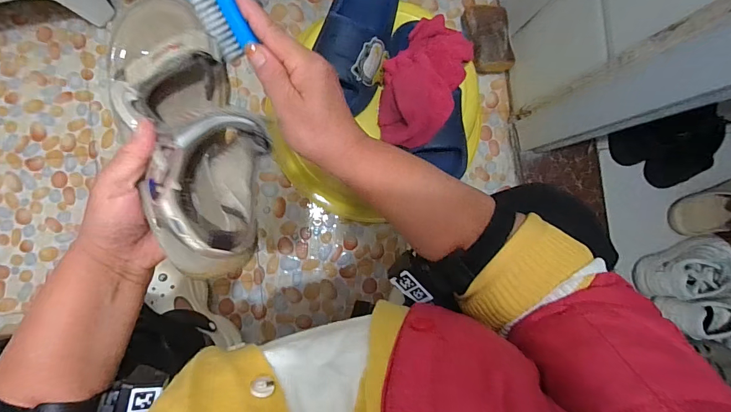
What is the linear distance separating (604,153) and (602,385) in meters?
0.766

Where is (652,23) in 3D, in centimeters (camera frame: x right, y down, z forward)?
(35.6, -22.6, 47.0)

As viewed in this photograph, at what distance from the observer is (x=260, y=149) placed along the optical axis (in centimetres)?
26.8

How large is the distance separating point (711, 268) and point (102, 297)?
1016 millimetres

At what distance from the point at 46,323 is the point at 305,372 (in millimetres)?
195

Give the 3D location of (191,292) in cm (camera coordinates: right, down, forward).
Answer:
(-32.7, 16.3, 69.9)

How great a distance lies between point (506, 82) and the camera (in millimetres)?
823

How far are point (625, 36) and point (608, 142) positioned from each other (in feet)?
1.212

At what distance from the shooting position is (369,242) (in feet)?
2.629

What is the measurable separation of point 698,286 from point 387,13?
2.667 ft

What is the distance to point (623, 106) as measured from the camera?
529 mm

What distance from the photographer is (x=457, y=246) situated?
0.302 metres

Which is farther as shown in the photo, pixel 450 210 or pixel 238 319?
pixel 238 319

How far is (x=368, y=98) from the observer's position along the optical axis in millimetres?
627

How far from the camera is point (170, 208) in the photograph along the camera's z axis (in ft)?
0.867

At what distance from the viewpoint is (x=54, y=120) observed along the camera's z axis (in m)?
0.733

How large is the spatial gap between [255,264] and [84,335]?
19.65 inches

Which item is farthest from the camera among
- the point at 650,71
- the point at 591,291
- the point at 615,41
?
the point at 615,41

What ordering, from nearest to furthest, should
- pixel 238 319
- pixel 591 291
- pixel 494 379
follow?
pixel 494 379 → pixel 591 291 → pixel 238 319

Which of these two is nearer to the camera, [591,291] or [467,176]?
[591,291]

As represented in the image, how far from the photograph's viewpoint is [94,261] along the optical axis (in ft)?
0.927

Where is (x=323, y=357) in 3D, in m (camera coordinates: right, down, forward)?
(-0.028, 0.100, 0.247)

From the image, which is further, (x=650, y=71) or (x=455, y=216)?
(x=650, y=71)
